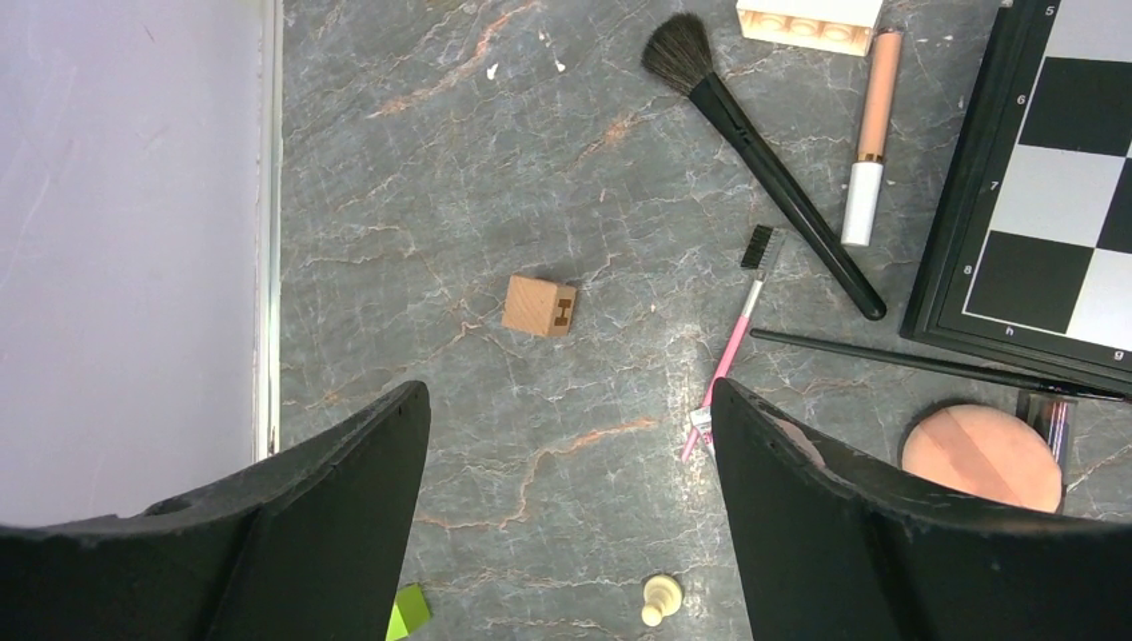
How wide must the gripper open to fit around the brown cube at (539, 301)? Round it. 0.04 m wide.
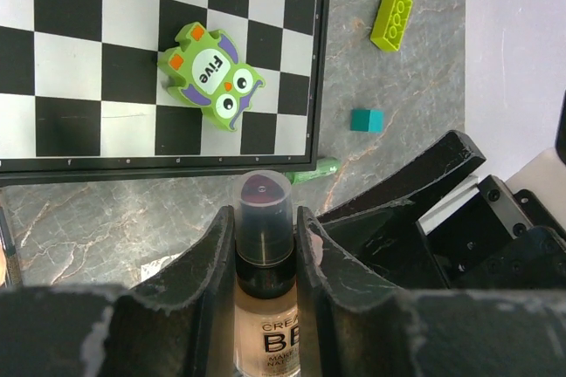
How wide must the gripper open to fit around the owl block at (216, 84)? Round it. 0.07 m wide.
